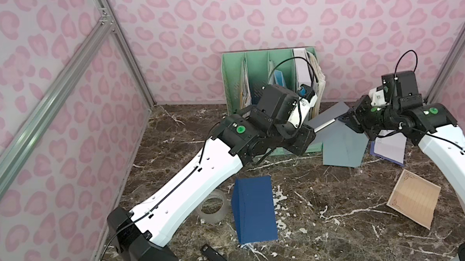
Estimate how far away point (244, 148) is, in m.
0.481
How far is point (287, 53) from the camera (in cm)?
102.4
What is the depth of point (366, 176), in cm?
101.1
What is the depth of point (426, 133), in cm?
52.5
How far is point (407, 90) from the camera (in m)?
0.594
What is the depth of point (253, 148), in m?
0.491
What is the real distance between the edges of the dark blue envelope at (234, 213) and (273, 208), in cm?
12.7
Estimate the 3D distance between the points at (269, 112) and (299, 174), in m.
0.533
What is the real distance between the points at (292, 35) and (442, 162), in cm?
69.8
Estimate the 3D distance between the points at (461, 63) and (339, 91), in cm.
45.0
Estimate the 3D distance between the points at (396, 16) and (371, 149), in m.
0.467
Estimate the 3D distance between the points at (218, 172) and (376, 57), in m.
0.874
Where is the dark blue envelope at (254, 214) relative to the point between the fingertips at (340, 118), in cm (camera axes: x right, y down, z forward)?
-24.3, 29.9, 12.7
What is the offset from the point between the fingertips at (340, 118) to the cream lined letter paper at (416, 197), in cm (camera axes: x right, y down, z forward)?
28.3, 25.6, 16.1
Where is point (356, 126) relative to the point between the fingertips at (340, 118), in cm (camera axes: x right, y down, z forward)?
2.1, 2.3, -7.8
